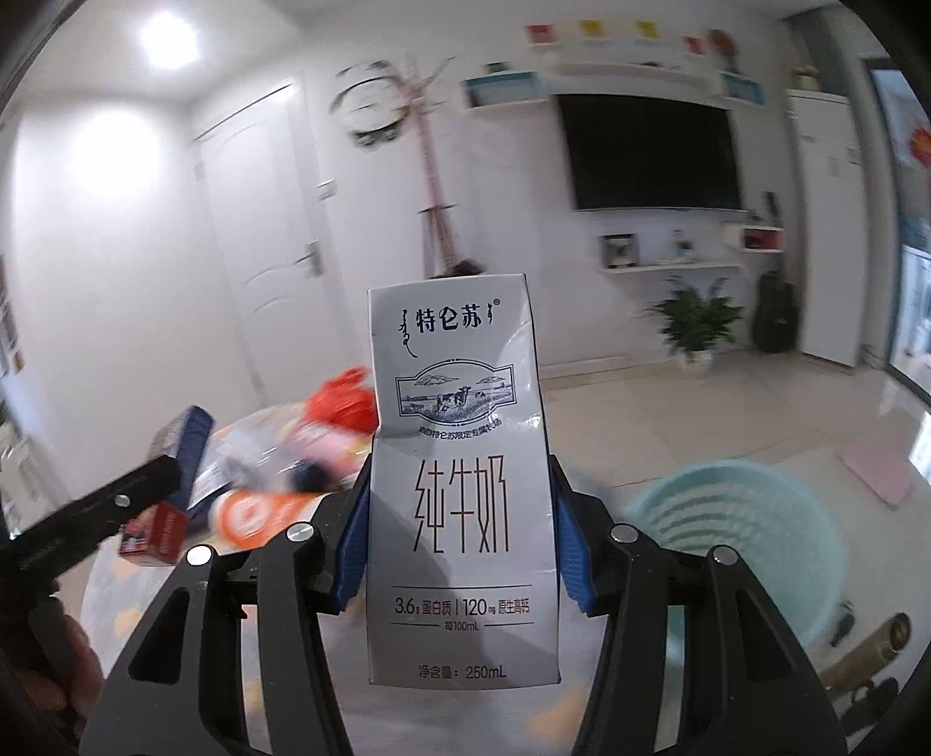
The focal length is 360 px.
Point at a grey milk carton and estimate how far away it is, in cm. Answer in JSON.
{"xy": [459, 495], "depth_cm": 9.1}
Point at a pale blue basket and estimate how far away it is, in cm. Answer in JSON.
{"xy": [739, 523], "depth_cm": 33.9}
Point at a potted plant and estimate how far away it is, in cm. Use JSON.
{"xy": [695, 325], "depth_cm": 145.6}
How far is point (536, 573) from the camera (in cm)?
8.1
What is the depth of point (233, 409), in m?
2.06
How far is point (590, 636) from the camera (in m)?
0.17
